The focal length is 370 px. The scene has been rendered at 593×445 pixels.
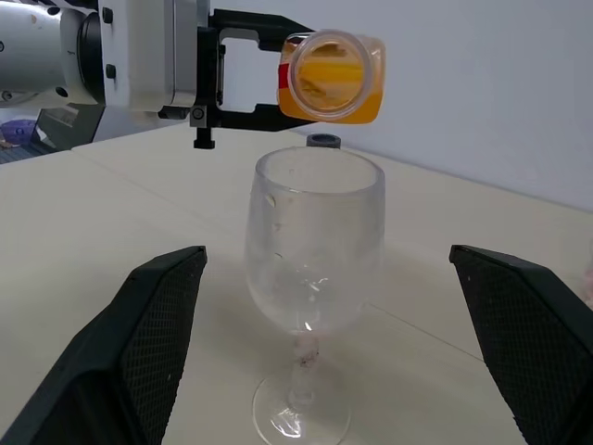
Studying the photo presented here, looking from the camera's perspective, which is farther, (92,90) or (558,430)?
(92,90)

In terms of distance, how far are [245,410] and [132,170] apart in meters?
0.44

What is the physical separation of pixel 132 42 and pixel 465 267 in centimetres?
15.1

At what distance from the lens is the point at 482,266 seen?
0.09 m

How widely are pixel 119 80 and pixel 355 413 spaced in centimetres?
23.9

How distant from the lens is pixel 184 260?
0.09m

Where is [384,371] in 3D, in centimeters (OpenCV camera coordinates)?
(7.0, 11.1, 27.2)

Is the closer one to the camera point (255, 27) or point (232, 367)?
point (255, 27)

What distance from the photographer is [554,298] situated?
0.07 m

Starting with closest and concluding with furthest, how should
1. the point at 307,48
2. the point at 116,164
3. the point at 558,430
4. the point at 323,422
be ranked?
the point at 558,430, the point at 307,48, the point at 323,422, the point at 116,164

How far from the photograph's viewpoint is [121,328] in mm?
62

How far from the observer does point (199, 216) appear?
458mm

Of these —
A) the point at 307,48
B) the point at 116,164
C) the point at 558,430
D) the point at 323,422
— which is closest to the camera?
the point at 558,430

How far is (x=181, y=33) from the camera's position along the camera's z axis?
0.512 ft

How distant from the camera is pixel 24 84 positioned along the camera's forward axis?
18.7cm

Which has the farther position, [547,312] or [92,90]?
[92,90]

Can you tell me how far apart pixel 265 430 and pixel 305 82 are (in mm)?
207

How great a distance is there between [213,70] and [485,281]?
0.494 ft

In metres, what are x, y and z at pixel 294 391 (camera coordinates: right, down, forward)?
(0.003, 0.118, 0.254)

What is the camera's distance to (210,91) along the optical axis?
7.13 inches

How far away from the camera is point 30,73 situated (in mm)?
183

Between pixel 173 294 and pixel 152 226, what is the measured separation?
0.38 meters

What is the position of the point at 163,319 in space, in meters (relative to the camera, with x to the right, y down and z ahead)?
(-0.025, 0.019, 0.073)
